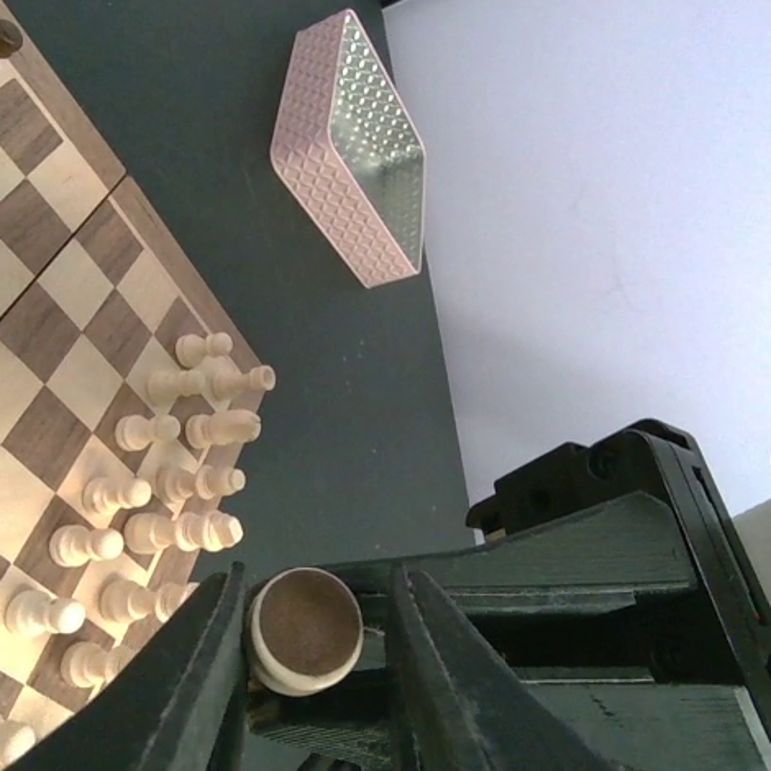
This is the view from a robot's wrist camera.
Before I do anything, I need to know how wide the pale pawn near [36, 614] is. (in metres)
about 0.013 m
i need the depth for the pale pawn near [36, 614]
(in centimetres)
about 22.0 cm
